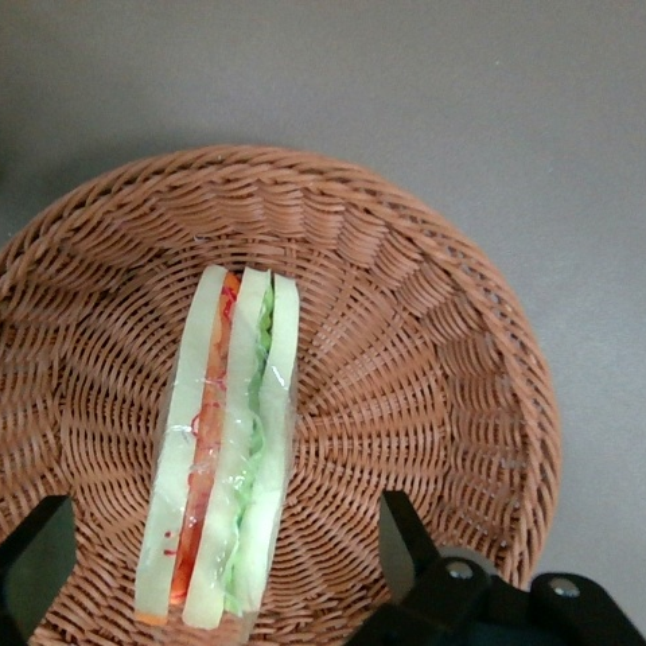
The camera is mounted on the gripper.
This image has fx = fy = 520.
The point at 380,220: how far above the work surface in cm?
5.3
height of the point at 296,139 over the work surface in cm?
0.0
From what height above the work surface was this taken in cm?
28.2
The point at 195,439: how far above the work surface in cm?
9.6
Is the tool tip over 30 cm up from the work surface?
nope
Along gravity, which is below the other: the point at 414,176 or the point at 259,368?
point at 414,176
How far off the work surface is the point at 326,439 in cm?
2.0
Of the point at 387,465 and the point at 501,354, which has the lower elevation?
point at 387,465
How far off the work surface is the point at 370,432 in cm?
2.0
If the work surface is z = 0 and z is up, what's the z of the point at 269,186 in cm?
5.1
